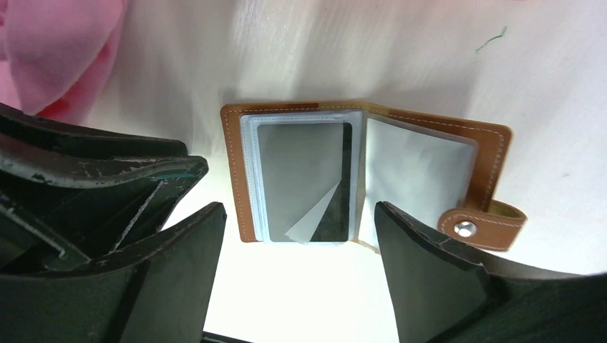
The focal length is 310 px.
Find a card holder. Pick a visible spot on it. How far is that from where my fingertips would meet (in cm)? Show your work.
Where the fingertips would meet: at (298, 207), depth ≈ 15.0 cm
Card holder: at (327, 157), depth ≈ 18.2 cm
Ahead = object depth − fingertip depth = 18.2 − 15.0 = 3.2 cm
Right of the fingertips ≈ 1.7 cm
Down from the fingertips ≈ -2.6 cm
Distance = √(ahead² + right² + down²) = √(3.2² + 1.7² + (-2.6)²) = 4.5 cm
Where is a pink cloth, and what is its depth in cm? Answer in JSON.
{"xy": [59, 33], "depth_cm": 12.3}
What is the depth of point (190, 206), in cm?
22.0
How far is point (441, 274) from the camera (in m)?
0.08
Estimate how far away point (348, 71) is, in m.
0.17
